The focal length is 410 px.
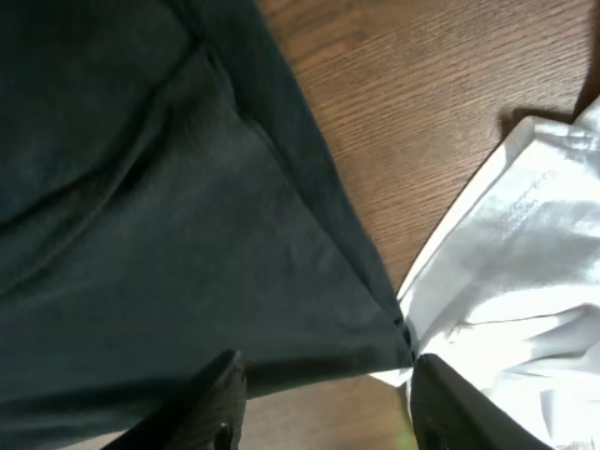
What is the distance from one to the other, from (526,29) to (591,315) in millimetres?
144

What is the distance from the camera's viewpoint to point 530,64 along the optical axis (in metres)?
0.15

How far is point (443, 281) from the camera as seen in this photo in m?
0.20

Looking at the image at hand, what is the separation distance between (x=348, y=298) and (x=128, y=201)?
4.66 inches

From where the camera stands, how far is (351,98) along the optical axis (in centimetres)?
16.5

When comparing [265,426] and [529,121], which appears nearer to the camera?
[529,121]

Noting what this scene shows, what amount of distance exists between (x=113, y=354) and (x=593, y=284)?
260 millimetres

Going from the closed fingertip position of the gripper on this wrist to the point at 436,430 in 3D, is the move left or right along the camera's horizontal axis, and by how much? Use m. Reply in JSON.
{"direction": "right", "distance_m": 0.020}

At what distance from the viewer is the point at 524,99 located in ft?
0.52

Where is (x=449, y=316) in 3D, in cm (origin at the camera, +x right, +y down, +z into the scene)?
(7.4, 4.6, 19.7)

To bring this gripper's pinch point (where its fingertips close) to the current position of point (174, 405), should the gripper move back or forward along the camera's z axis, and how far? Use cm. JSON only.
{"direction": "back", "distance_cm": 2.7}

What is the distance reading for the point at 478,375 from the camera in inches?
8.47

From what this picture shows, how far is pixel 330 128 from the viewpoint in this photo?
0.17m

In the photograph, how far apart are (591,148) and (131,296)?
0.759 ft

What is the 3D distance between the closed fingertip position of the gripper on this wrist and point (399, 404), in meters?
0.20

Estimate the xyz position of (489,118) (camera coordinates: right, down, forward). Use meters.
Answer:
(0.080, -0.045, 0.164)

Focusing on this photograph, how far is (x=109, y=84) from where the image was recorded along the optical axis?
0.17 meters

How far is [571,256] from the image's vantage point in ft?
0.53

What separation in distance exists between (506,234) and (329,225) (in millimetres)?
81

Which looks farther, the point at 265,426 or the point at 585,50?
the point at 265,426

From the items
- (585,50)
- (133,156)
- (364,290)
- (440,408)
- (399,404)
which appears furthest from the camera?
(399,404)

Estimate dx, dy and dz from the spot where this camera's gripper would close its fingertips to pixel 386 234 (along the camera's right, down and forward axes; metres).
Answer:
(0.036, -0.030, 0.102)

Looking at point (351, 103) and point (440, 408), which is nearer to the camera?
point (440, 408)

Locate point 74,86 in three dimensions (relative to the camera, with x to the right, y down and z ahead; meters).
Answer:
(-0.093, -0.057, 0.173)

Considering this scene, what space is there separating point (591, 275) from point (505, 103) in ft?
0.26

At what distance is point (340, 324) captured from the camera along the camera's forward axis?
224mm

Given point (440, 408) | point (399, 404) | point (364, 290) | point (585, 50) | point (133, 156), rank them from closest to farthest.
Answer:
1. point (440, 408)
2. point (585, 50)
3. point (133, 156)
4. point (364, 290)
5. point (399, 404)
